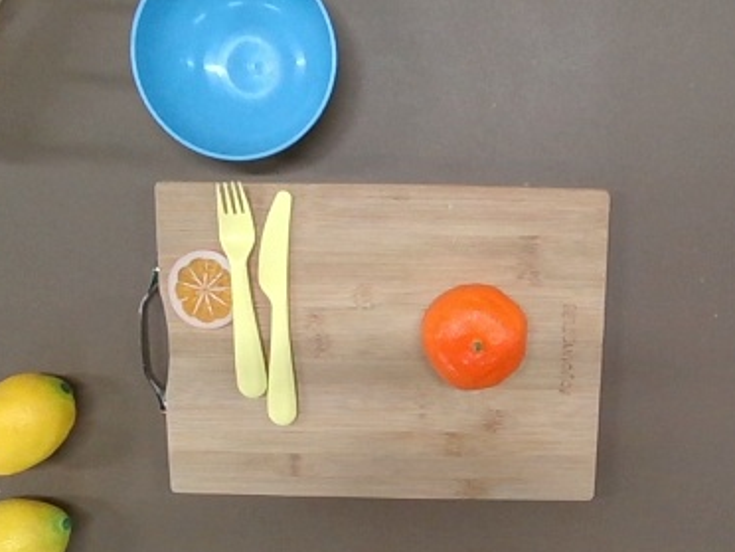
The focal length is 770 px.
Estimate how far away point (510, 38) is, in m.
0.547
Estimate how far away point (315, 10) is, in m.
0.501
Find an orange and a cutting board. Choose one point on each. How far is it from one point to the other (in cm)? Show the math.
Orange: pixel (473, 325), depth ≈ 51.2 cm
Cutting board: pixel (380, 428), depth ≈ 58.4 cm
Difference in the image plane ≈ 10.4 cm
Depth difference = 58.4 - 51.2 = 7.2 cm
Distance = sqrt(difference in the image plane^2 + depth difference^2) = sqrt(10.4^2 + 7.2^2) = 12.6 cm
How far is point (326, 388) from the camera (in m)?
0.578
